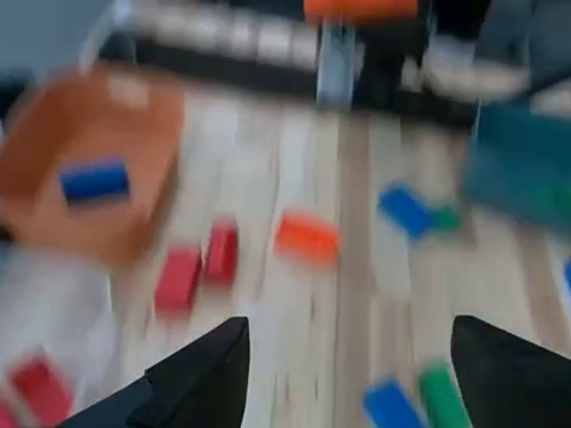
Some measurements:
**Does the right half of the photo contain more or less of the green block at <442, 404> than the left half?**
more

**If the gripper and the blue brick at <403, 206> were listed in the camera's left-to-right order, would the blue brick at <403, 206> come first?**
no

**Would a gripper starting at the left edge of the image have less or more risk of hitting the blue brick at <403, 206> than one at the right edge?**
less

